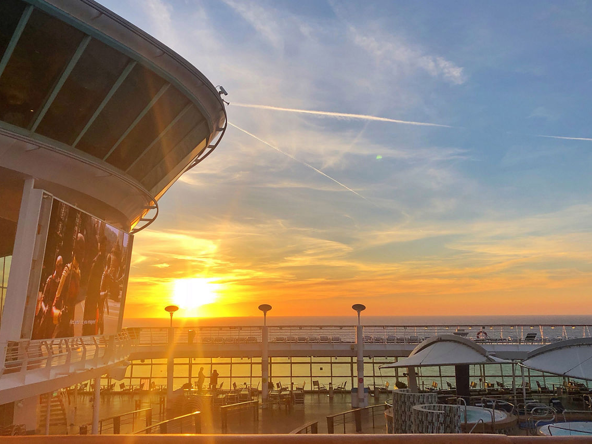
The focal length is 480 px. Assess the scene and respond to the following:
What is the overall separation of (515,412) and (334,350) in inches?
552

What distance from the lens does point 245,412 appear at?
84.6ft

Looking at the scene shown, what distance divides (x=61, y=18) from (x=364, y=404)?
24.7 meters

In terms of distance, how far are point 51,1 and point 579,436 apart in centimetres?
1318

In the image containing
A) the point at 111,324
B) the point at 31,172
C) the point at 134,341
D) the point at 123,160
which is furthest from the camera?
the point at 134,341

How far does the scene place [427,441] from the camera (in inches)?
85.9

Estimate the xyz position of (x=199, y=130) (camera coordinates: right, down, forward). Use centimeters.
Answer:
(-375, -355, 1856)

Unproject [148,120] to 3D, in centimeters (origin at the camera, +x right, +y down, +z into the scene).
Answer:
(-480, -328, 1555)

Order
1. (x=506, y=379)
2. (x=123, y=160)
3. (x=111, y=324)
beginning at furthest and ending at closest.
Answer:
(x=506, y=379) > (x=111, y=324) > (x=123, y=160)

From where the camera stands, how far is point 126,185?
17429mm

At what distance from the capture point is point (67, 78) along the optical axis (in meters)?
12.8

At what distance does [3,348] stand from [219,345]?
21687mm

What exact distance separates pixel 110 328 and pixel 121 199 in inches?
228

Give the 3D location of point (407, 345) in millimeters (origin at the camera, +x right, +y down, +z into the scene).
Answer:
(7537, 8408, 32757)

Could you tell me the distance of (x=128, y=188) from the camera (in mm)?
17757

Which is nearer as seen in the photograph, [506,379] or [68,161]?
[68,161]

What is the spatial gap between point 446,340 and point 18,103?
17325 mm

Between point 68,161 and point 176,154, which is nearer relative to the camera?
point 68,161

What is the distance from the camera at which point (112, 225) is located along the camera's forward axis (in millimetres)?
19548

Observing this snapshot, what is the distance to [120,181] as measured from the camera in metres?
16.8

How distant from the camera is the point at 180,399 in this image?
25198mm

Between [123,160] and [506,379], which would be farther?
[506,379]

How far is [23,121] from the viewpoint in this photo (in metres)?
13.2
